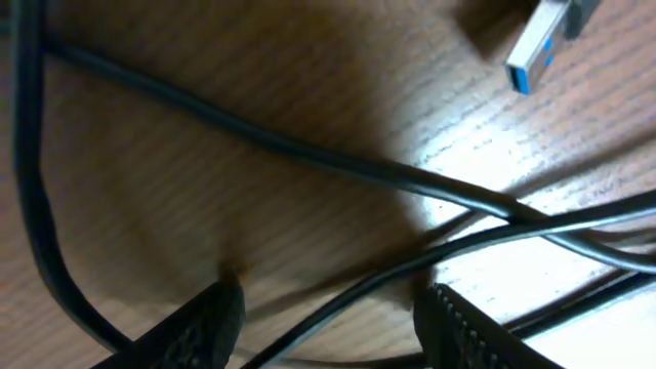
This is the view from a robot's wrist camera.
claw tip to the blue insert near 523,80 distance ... 7.3 cm
